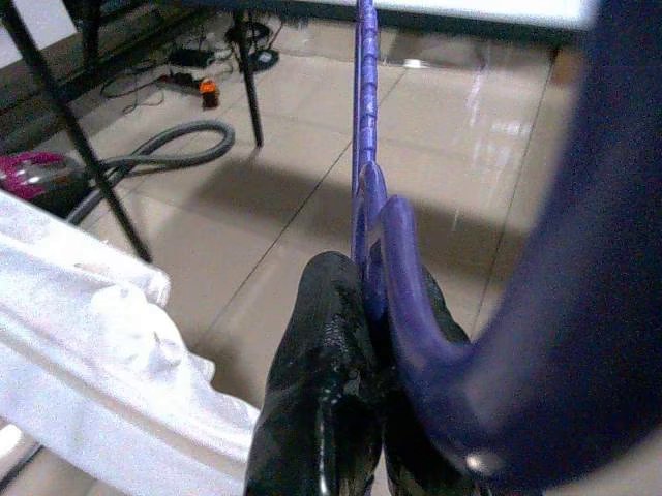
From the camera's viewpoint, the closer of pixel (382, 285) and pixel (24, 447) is pixel (382, 285).
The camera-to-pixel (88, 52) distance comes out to 788 mm.
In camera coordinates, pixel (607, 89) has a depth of 55 mm.
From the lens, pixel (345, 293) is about 72 mm away.
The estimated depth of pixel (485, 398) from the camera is 61 mm.
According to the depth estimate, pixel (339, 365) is 59 mm from the camera.
